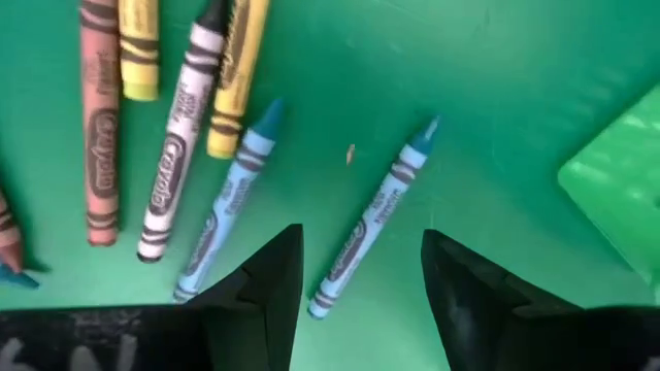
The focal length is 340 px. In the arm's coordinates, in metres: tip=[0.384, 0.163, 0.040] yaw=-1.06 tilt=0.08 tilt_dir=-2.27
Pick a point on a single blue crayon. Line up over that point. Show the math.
Single blue crayon: at (373, 229)
Where the gripper would land: (361, 231)
Gap right in the picture ~ 0.004 m
Gap up in the picture ~ 0.000 m
Picture right, in the arm's axes = (cos(yaw), sin(yaw)) = (cos(-1.06), sin(-1.06)) = (0.489, -0.872)
Picture up, in the arm's axes = (-sin(yaw), cos(yaw)) = (0.872, 0.489)
Move = gap right * picture right + gap up * picture up = 0.004 * (0.489, -0.872) + 0.000 * (0.872, 0.489) = (0.002, -0.003) m
Goal = tip + move = (0.384, 0.163) + (0.002, -0.003) = (0.386, 0.160) m
Distance to move = sqrt(0.002**2 + (-0.003)**2) = 0.004 m
Already lined up (within 0.02 m)? 0.004 < 0.02, so yes
